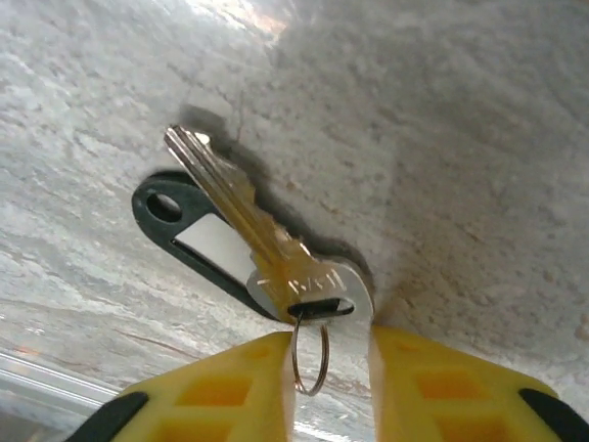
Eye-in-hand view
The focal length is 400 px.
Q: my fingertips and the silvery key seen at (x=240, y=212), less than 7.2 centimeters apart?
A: yes
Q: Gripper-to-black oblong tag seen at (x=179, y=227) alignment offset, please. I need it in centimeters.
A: 3.0 to the left, then 3.3 up
